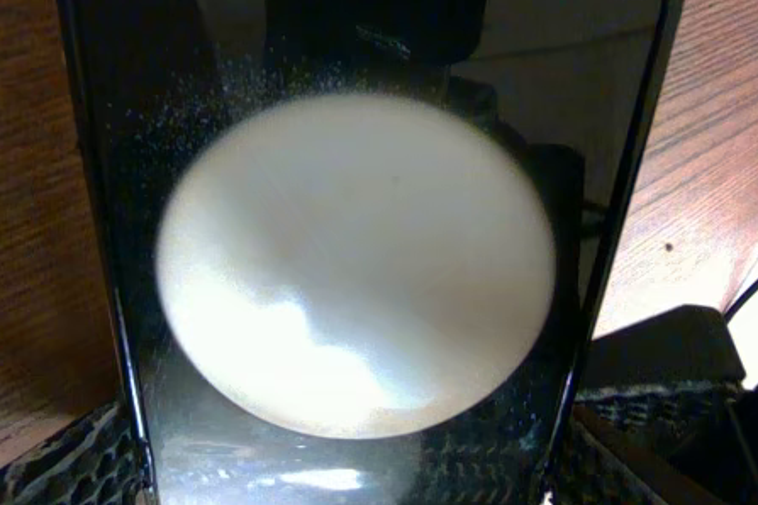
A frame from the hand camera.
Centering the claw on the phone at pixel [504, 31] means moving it 0.7 in right and 2.6 in up.
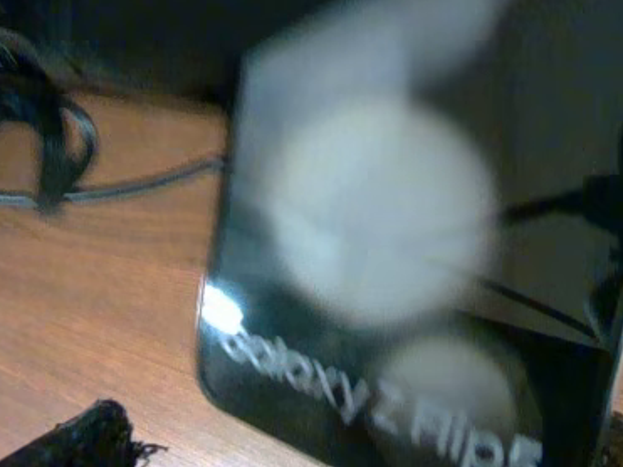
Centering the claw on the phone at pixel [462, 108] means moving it 0.5 in right and 2.2 in up.
